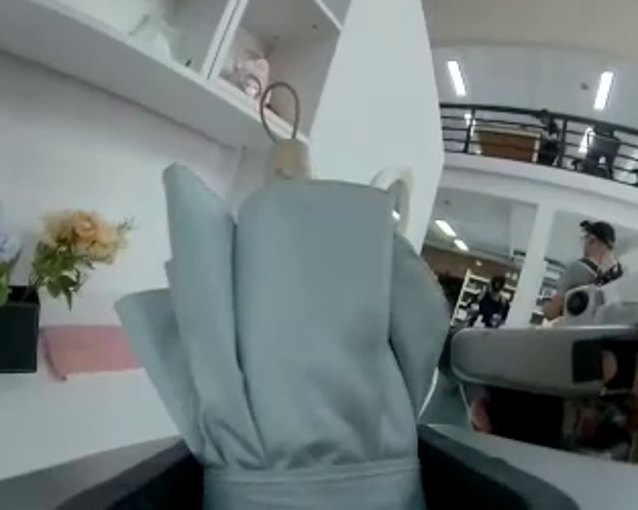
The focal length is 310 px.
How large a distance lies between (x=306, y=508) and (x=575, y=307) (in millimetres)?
209

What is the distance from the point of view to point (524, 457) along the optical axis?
6.9 cm

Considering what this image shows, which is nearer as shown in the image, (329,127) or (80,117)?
(80,117)

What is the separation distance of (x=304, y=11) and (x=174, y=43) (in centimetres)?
32.7

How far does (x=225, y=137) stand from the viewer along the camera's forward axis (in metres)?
0.694

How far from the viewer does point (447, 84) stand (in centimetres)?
476.2

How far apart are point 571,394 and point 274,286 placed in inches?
5.57

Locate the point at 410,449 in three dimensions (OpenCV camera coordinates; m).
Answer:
(0.030, 0.062, 0.087)

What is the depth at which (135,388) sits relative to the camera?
1.385 feet

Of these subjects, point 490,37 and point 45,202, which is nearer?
point 45,202

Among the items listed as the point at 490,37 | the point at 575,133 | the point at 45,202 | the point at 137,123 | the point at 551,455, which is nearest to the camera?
the point at 551,455

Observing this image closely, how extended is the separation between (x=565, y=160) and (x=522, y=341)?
456.9cm

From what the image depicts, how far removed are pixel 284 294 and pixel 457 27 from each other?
5.562 meters

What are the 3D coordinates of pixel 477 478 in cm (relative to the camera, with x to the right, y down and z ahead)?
(4.4, 5.9, 6.6)

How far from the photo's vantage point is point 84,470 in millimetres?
60

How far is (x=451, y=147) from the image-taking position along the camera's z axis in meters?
4.059

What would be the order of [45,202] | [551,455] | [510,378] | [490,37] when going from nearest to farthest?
1. [551,455]
2. [510,378]
3. [45,202]
4. [490,37]

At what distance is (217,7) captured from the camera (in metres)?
0.440

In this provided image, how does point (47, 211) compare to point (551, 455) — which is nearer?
point (551, 455)

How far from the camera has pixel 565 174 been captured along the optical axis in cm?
292.6

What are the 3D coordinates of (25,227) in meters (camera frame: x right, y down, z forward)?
(-0.530, -0.063, 0.431)

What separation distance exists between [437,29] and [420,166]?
379.8 cm

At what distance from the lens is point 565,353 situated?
0.116 metres
